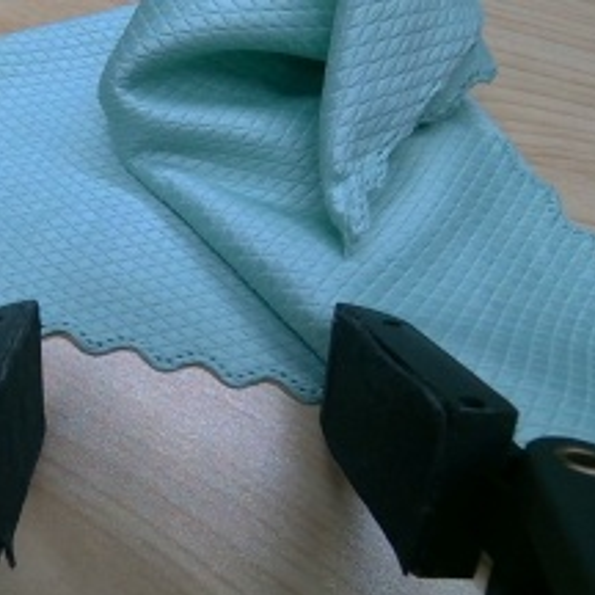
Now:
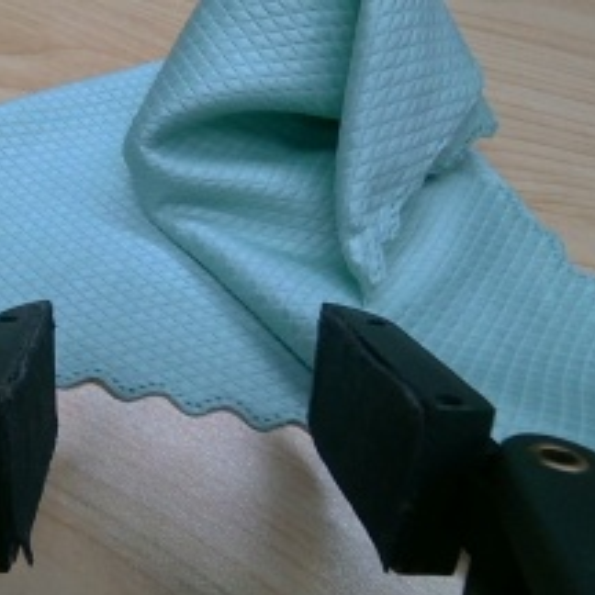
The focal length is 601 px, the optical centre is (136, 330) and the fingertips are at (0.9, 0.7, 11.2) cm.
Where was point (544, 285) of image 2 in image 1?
[537, 240]
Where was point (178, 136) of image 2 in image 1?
[156, 78]
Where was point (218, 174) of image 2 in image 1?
[197, 119]
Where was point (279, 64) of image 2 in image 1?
out of view
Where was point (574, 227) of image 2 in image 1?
[572, 181]
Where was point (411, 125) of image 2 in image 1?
[402, 65]
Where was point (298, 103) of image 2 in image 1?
[283, 41]
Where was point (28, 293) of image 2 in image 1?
out of view
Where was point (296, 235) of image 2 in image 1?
[278, 185]
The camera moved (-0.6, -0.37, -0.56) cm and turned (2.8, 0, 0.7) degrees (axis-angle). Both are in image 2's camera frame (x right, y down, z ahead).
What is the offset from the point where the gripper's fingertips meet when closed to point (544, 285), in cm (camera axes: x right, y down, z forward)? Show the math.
Same point in image 1: (537, 240)
Lens distortion: small
With the camera's turn undone = (537, 240) rotated by (-2.8, 0, -0.7) degrees = (534, 265)
Parallax in y = 265 - 285 = -20 px
Pixels from centre = 265 - 330 = -65 px
Depth = (focal length * move down - pixels from centre * move ahead) / parallax = (601 * (-0.37) - (-65) * (-0.56)) / (-20) = (-222.37 - 36.4) / (-20) = -258.77 / (-20) = 12.9 cm
Right of the camera = (x - centre x) * depth / focal length = (544 - 136) * 12.9 / 601 = 8.8 cm
Down from the camera = (y - centre y) * depth / focal length = (285 - 330) * 12.9 / 601 = -1.0 cm
Offset = (right, down, depth) - fingertips = (8.8, -1.0, 12.9) - (0.9, 0.7, 11.2) = (7.9, -1.7, 1.7) cm
Would the fingertips close on that exact spot? no
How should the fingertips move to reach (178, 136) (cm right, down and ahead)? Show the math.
Same point in image 1: (156, 78)
Lens distortion: small
With the camera's turn undone = (156, 78) rotated by (-2.8, 0, -0.7) degrees = (153, 112)
Parallax in x = 153 - 178 = -25 px
Pixels from centre = 153 - 136 = 17 px
Depth = (focal length * move right - pixels from centre * move ahead) / parallax = (601 * (-0.6) - 17 * (-0.56)) / (-25) = (-360.6 - (-9.52)) / (-25) = -351.08 / (-25) = 14.0 cm
Right of the camera = (x - centre x) * depth / focal length = (178 - 136) * 14.0 / 601 = 1.0 cm
Down from the camera = (y - centre y) * depth / focal length = (136 - 330) * 14.0 / 601 = -4.5 cm
Offset = (right, down, depth) - fingertips = (1.0, -4.5, 14.0) - (0.9, 0.7, 11.2) = (0.1, -5.2, 2.8) cm
Would the fingertips close on that exact spot? no
